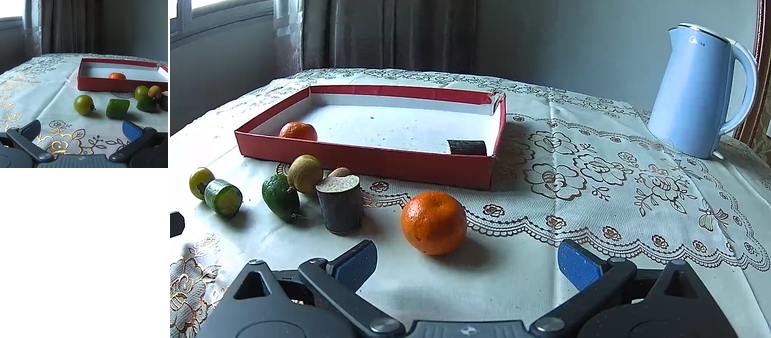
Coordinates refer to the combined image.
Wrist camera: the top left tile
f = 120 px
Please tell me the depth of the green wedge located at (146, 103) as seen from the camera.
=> around 20.5 cm
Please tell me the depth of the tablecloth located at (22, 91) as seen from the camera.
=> around 27.9 cm
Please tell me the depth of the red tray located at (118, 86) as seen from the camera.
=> around 27.3 cm
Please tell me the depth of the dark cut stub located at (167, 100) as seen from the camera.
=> around 20.4 cm
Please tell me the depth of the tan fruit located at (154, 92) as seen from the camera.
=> around 20.9 cm
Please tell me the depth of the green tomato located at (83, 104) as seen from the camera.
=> around 19.6 cm
